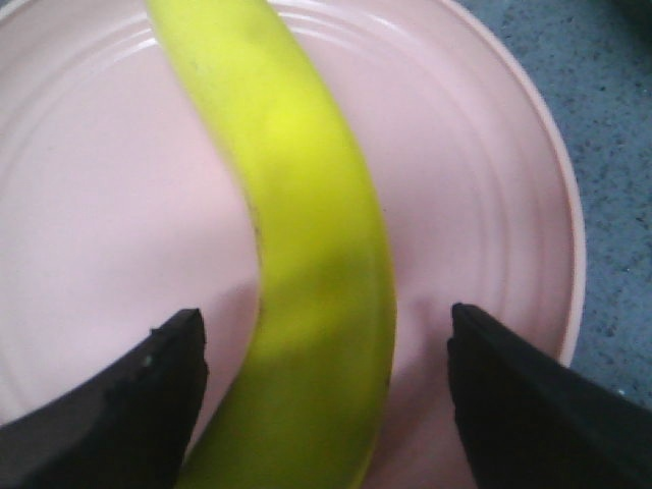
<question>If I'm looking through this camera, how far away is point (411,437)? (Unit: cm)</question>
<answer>That's 14.1 cm.</answer>
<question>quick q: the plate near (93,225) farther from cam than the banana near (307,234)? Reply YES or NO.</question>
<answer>YES</answer>
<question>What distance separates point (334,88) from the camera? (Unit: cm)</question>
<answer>Somewhere near 17.9 cm.</answer>
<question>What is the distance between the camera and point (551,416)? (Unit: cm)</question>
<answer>Point (551,416) sits about 7.1 cm away.</answer>
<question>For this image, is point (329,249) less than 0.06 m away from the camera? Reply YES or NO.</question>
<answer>NO</answer>
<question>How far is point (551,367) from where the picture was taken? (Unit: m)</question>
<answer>That's 0.085 m.</answer>
